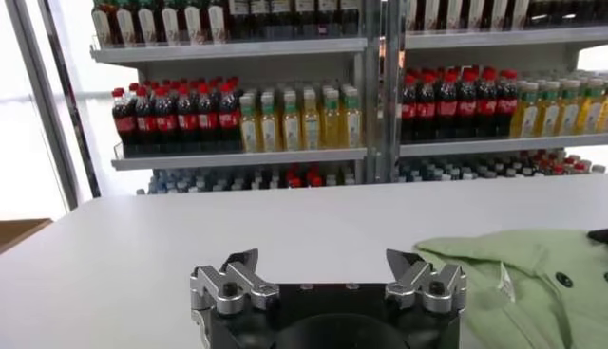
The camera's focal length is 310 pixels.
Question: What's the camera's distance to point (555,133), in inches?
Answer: About 44.2 inches.

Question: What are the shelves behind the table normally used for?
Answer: They are normally used to store and display goods such as drinks.

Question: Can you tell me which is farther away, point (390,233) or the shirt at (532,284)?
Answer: Point (390,233).

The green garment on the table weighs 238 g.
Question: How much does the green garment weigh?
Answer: The green garment weighs 238 g.

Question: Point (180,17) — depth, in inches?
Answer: About 39.2 inches.

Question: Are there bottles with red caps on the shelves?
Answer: Yes, there are.

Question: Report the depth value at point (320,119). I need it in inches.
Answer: About 43.7 inches.

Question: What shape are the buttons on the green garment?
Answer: The buttons are round.

